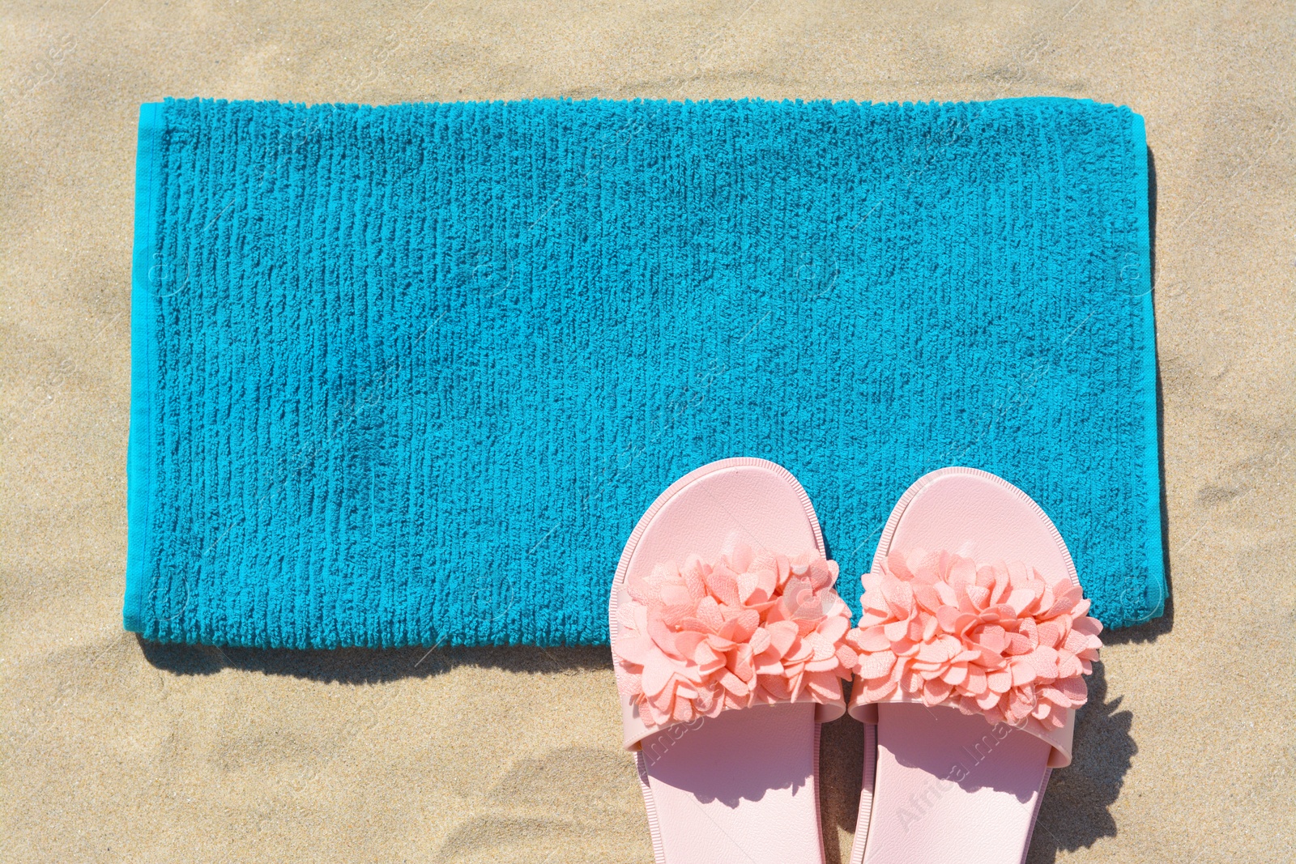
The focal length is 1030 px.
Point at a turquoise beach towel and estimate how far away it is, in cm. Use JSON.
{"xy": [615, 347], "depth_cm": 51.7}
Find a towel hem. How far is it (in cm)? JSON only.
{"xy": [142, 371], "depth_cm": 51.0}
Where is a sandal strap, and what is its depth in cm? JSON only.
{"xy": [975, 643], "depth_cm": 46.4}
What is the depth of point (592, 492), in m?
0.51
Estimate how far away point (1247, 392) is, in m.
0.53
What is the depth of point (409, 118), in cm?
52.1
